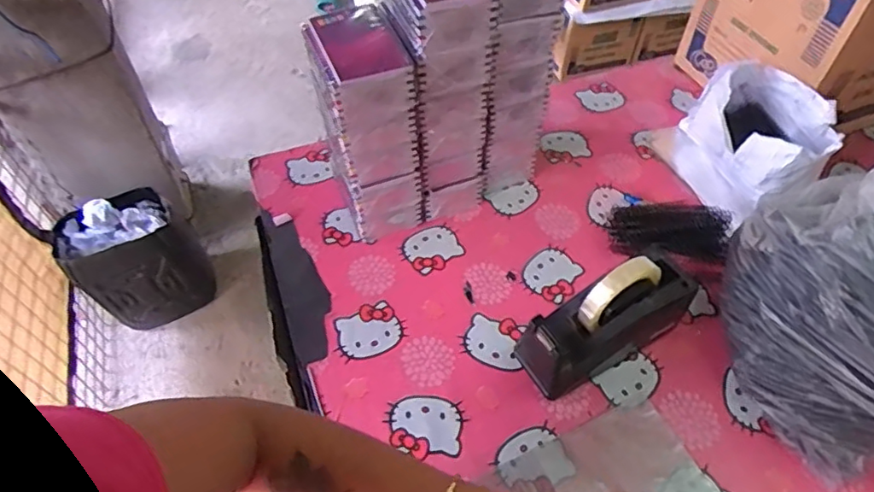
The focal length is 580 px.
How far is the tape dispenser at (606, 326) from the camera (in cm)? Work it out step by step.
Edges: (526, 373), (686, 273)
Physical size ≈ 22.0 cm
Apparent size = √((686 - 526)² + (373 - 273)²) = 189 px
Depth = focal length × physical size / apparent size = 580 × 22.0 / 189 = 67.5 cm
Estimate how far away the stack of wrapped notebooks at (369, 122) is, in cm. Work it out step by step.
Edges: (350, 7), (401, 230)
Physical size ≈ 29.6 cm
Apparent size = √((401 - 350)² + (230 - 7)²) = 229 px
Depth = focal length × physical size / apparent size = 580 × 29.6 / 229 = 75.0 cm
